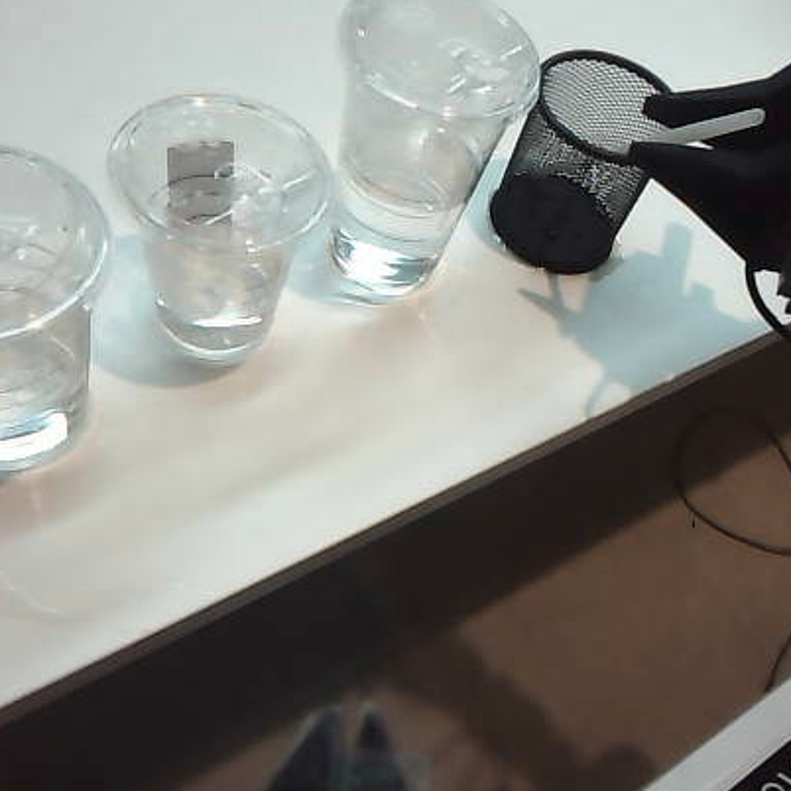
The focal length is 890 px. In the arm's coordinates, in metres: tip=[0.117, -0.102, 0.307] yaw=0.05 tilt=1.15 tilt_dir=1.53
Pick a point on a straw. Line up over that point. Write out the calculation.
Straw: at (711, 124)
Spot straight below the gripper: below the image
Gap right in the image ≈ 0.180 m
Gap up in the image ≈ 0.355 m
Image right, in the arm's axes = (cos(yaw), sin(yaw)) = (cos(0.05), sin(0.05)) = (0.999, 0.050)
Image up, in the arm's axes = (-sin(yaw), cos(yaw)) = (-0.050, 0.999)
Move = gap right · image right + gap up · image up = 0.180 · (0.999, 0.050) + 0.355 · (-0.050, 0.999) = (0.162, 0.364) m
Target = tip + move = (0.117, -0.102) + (0.162, 0.364) = (0.279, 0.262) m
Length of the move = √(0.162² + 0.364²) = 0.398 m
Lined up before the move (within 0.02 m)? 0.398 ≥ 0.02, so no
